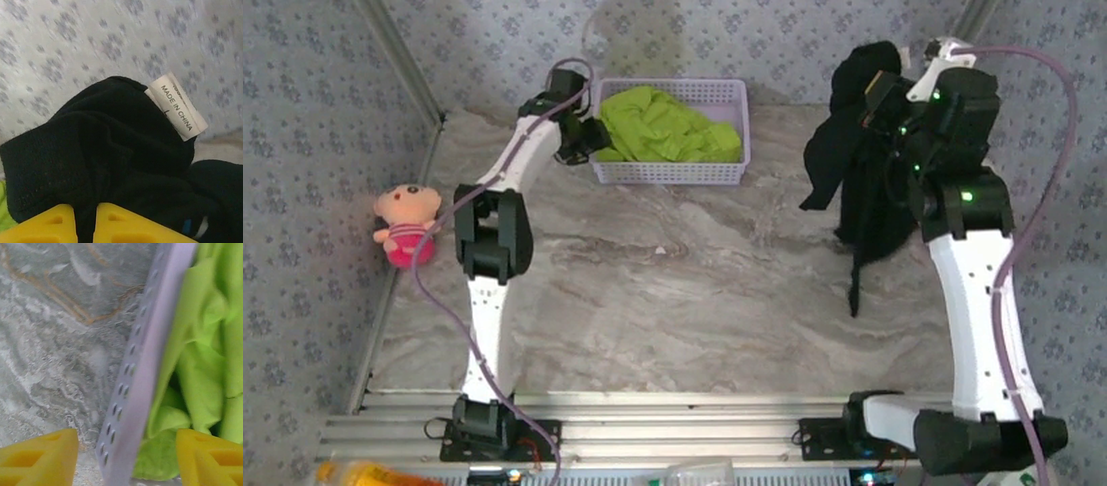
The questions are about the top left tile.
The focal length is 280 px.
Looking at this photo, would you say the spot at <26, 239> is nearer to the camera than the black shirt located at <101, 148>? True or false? True.
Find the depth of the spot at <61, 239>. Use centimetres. 6.8 centimetres.
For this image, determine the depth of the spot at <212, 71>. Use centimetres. 54.9 centimetres.
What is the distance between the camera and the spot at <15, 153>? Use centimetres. 10.0 centimetres.
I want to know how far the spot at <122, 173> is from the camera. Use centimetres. 11.4 centimetres.
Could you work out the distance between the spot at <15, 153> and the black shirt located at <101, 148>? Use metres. 0.034 metres.
